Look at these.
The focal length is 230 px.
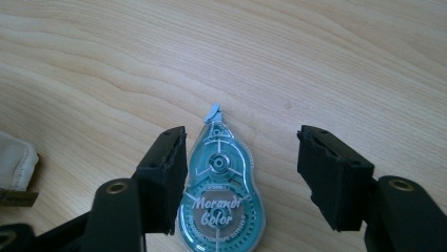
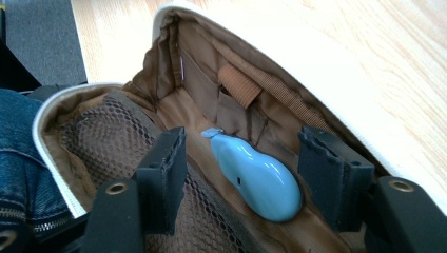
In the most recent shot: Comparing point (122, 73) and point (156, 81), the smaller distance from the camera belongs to point (156, 81).
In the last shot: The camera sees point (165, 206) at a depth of 0.070 meters.
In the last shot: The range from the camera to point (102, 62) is 0.238 meters.
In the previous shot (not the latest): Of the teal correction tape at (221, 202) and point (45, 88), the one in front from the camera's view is the teal correction tape at (221, 202).
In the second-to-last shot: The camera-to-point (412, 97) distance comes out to 0.153 meters.
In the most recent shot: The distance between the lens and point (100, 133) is 0.141 meters.
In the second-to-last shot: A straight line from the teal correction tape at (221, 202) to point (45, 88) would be 0.170 meters long.
